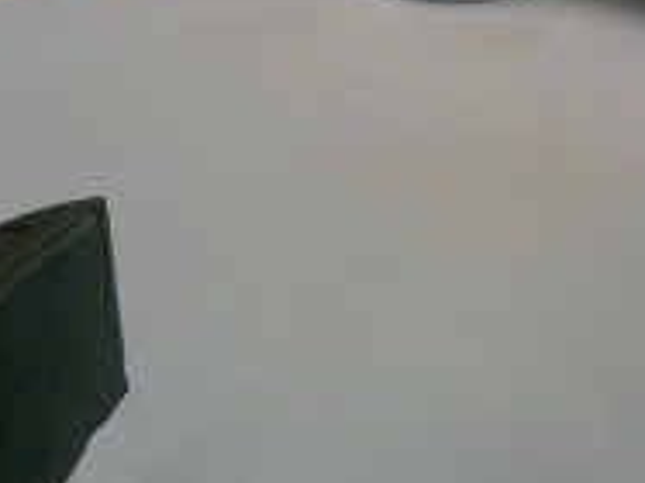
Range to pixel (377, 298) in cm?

24.5cm

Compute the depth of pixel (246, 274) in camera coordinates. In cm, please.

25.5cm

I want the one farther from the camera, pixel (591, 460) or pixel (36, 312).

pixel (591, 460)

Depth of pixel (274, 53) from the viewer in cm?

39.8cm

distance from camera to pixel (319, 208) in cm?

28.4cm

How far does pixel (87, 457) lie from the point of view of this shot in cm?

19.6cm

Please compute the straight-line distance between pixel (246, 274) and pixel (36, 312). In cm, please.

17.7cm

